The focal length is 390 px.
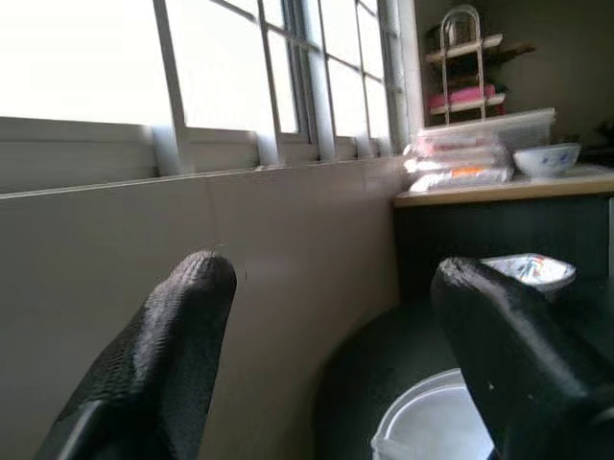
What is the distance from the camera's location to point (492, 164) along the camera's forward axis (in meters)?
0.841

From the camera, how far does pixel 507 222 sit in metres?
0.785

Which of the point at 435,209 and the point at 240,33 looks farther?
the point at 435,209

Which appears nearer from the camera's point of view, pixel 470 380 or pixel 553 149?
pixel 470 380

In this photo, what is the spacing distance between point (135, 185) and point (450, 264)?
0.232m

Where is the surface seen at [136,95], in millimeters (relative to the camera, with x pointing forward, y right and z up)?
(382, -168, 134)

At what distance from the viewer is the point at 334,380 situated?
0.454 metres

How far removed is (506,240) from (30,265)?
0.807 meters

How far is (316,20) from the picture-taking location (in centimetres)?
71.3

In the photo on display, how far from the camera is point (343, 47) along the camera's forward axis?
0.871 metres

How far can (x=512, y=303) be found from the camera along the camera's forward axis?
0.071 m

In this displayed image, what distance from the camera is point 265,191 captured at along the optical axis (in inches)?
16.05

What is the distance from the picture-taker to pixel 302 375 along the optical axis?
46.2 cm

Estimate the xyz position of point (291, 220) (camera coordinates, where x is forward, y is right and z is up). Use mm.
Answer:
(452, -18, 11)

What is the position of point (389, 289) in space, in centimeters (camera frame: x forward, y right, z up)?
(82.2, 17.6, -12.6)

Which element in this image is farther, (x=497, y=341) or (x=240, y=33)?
(x=240, y=33)

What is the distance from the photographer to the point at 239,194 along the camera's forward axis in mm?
369

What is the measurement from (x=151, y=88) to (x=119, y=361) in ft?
1.218

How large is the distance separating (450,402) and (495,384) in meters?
0.275

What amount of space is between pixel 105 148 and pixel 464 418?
37.8 cm

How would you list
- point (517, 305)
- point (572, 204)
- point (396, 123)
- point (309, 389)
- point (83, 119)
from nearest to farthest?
1. point (517, 305)
2. point (83, 119)
3. point (309, 389)
4. point (572, 204)
5. point (396, 123)

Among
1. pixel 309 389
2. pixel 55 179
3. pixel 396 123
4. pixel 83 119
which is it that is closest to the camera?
pixel 55 179

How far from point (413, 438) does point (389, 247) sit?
22.51 inches
